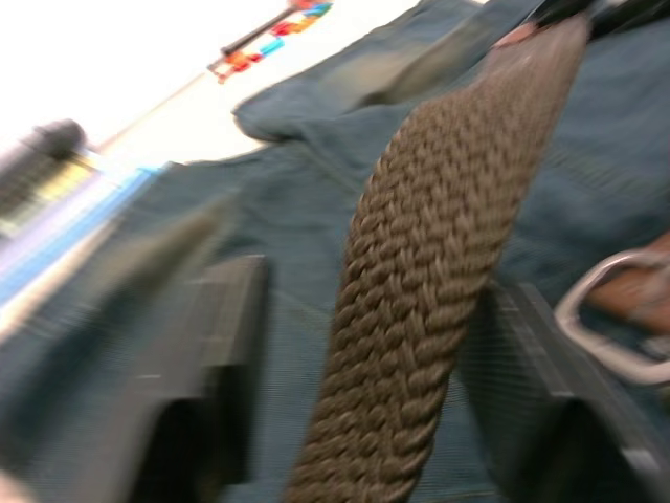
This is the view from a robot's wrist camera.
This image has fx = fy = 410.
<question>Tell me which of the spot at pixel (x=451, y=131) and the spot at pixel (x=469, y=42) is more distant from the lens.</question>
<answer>The spot at pixel (x=469, y=42)</answer>
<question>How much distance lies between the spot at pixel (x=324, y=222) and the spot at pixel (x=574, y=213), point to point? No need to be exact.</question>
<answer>14 cm</answer>
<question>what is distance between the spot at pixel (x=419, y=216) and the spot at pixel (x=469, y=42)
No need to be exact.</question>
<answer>33 cm</answer>
